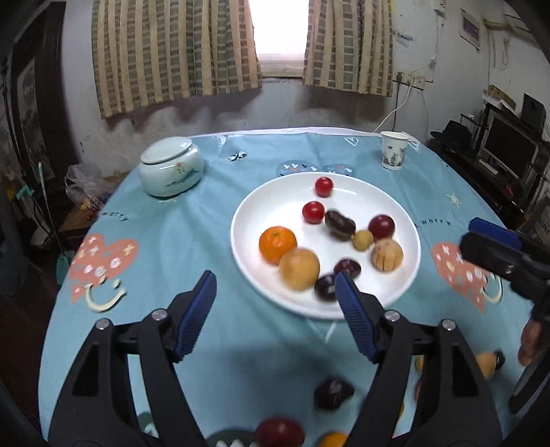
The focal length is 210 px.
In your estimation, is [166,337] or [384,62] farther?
[384,62]

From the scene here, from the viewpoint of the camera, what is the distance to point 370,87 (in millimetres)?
773

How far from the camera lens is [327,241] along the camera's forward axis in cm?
28.0

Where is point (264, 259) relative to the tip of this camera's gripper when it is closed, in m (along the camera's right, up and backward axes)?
(-0.012, -0.014, -0.114)

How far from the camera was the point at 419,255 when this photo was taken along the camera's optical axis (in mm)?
216

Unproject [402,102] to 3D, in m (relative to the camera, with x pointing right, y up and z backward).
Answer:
(0.726, 0.658, -0.913)

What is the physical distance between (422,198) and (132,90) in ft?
3.94

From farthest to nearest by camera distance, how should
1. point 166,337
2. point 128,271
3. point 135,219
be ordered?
1. point 135,219
2. point 128,271
3. point 166,337

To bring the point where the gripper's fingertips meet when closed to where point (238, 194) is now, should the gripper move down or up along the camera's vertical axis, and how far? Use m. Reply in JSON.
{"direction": "up", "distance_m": 0.076}

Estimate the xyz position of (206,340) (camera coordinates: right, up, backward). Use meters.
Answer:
(-0.070, -0.125, -0.182)

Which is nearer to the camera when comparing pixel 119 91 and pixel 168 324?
pixel 168 324

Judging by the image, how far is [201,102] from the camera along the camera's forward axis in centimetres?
89.9

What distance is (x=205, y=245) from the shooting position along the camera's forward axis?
27.6 cm

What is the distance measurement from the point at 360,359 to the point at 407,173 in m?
0.43

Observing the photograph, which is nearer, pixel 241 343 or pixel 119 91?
pixel 241 343

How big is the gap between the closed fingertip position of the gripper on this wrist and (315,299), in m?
0.10

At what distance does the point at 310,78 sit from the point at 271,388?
993 millimetres

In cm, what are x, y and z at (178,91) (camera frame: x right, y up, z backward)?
(-43.2, 56.1, -74.8)

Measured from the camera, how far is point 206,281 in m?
0.10

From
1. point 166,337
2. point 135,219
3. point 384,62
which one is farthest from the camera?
point 384,62

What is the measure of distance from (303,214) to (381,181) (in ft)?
0.71

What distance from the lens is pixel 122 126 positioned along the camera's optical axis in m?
0.89

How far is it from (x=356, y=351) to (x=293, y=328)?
71 mm

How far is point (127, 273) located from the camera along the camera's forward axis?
232 millimetres

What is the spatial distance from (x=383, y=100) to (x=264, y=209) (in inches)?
42.11

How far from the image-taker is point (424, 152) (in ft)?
1.67

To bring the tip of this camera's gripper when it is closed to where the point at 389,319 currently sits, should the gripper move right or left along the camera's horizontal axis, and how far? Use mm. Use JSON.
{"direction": "right", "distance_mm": 46}
